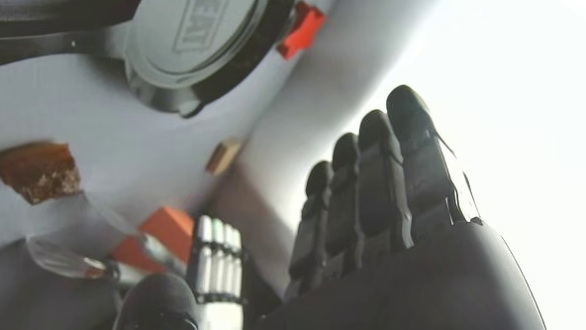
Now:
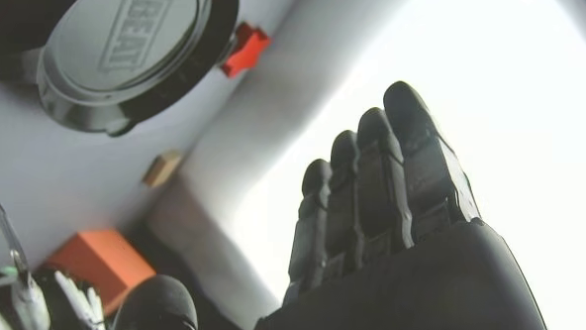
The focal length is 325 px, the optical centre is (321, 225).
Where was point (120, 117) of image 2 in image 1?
[191, 99]
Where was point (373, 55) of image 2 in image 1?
[432, 24]
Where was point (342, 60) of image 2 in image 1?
[399, 33]
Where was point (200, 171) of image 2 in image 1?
[257, 158]
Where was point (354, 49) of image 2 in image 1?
[411, 20]
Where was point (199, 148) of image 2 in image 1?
[256, 135]
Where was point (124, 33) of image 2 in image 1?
[195, 12]
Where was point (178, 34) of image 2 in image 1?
[242, 13]
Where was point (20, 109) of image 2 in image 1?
[107, 90]
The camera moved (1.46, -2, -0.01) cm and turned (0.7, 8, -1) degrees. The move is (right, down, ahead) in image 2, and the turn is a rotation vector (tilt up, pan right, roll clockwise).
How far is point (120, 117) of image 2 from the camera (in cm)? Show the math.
In image 1: (191, 99)
Lens distortion: small
Corrected for the turn = (191, 99) rotated by (-0.7, -8, 1) degrees = (138, 92)
Parallax in y = 92 - 117 = -25 px
Pixels from centre = 92 - 225 = -133 px
Depth = (focal length * move down - pixels from centre * move ahead) / parallax = (325 * (-2) - (-133) * (-0.01)) / (-25) = (-650 - 1.33) / (-25) = -651.33 / (-25) = 26.1 cm
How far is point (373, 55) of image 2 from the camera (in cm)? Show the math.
In image 1: (432, 24)
Lens distortion: small
Corrected for the turn = (432, 24) rotated by (-0.7, -8, 1) degrees = (386, 38)
Parallax in y = 38 - 55 = -17 px
Pixels from centre = 38 - 225 = -187 px
Depth = (focal length * move down - pixels from centre * move ahead) / parallax = (325 * (-2) - (-187) * (-0.01)) / (-17) = (-650 - 1.87) / (-17) = -651.87 / (-17) = 38.3 cm
